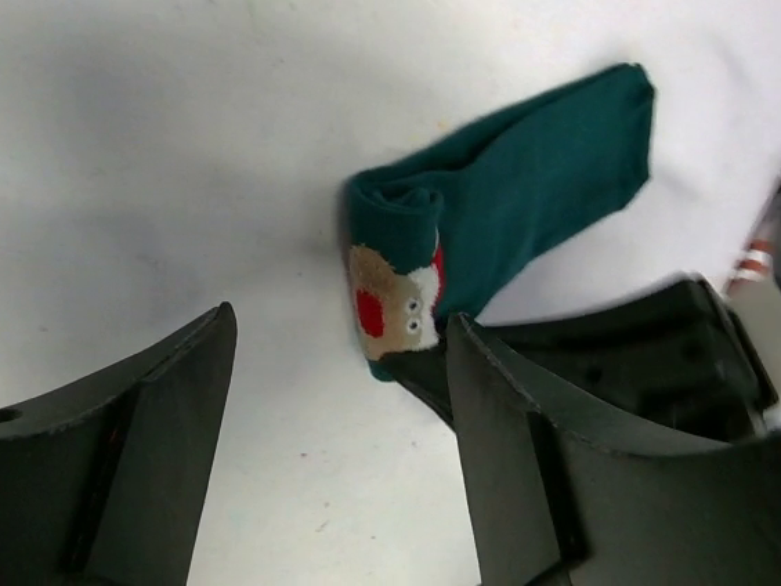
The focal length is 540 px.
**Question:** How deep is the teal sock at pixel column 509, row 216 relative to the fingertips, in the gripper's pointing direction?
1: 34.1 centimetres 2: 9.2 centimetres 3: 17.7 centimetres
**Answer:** 2: 9.2 centimetres

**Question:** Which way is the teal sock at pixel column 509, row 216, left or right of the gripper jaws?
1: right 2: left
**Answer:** 1: right

